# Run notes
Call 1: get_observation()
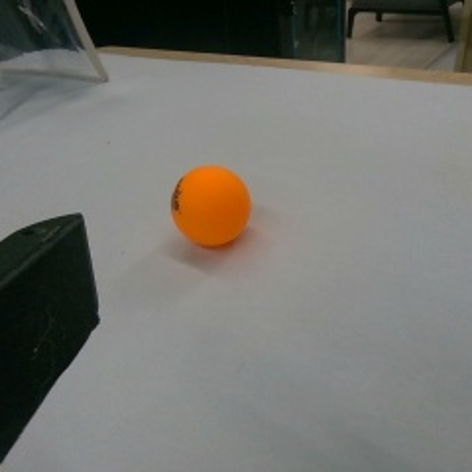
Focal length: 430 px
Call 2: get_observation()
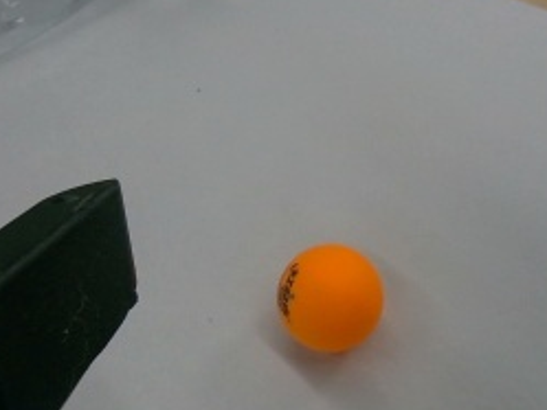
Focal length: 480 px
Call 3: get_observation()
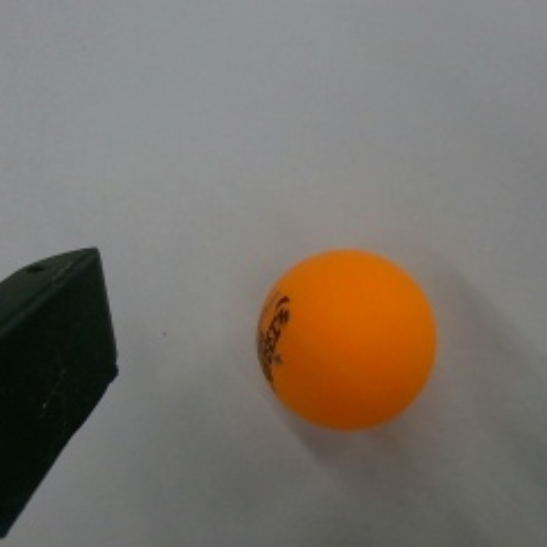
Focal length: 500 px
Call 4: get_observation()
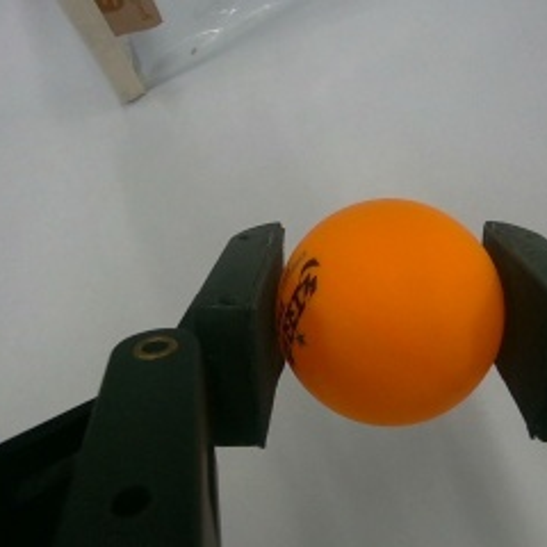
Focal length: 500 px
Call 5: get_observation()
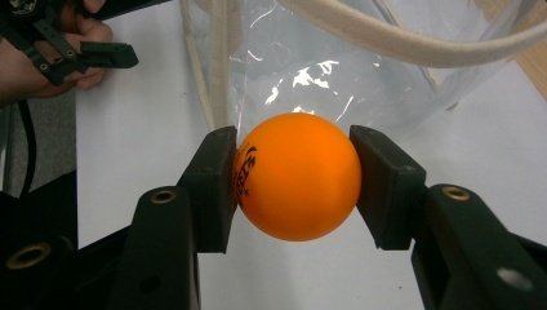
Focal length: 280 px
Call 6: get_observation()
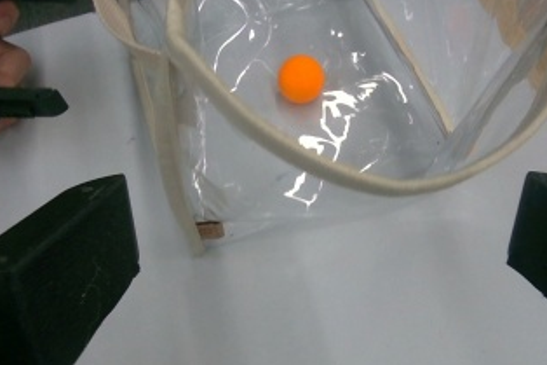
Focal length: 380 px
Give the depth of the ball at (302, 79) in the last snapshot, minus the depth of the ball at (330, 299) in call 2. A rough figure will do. 0.16 m
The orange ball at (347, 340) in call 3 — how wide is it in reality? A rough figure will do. 0.04 m
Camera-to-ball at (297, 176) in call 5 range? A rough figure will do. 0.08 m
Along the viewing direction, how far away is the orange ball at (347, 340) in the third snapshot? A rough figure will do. 0.10 m
